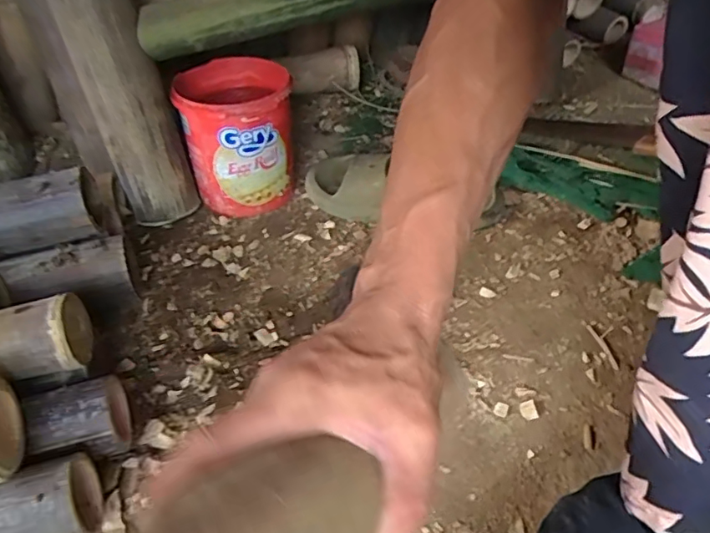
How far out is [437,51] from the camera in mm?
314

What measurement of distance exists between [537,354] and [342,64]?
1.825ft

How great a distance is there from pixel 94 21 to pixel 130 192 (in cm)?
20.5

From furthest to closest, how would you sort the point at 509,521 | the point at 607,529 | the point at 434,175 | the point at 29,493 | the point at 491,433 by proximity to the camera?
the point at 491,433 → the point at 509,521 → the point at 29,493 → the point at 607,529 → the point at 434,175

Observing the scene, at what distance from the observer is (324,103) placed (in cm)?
88.7

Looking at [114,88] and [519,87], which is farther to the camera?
[114,88]

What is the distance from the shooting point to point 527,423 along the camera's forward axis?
0.501 metres

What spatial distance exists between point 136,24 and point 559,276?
0.531m

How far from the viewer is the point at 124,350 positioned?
584 mm

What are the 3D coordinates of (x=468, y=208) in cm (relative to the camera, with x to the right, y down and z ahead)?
(6.0, -3.1, 29.4)

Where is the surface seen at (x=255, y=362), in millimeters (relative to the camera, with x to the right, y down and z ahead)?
(-101, 97, 564)

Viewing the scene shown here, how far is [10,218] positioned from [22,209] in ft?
0.046

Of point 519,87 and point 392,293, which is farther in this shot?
point 519,87

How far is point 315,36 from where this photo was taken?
878 millimetres

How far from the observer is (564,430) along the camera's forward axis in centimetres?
49.5

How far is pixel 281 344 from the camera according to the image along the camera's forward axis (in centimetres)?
58.3

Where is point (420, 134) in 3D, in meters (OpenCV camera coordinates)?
(0.037, -0.074, 0.311)

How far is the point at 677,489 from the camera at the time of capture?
0.923ft

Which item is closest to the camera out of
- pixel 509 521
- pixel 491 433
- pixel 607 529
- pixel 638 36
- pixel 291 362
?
pixel 291 362

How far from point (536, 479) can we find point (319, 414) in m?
0.307

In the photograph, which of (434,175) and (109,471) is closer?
(434,175)

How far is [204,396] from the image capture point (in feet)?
1.788

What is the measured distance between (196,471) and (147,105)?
1.664 feet
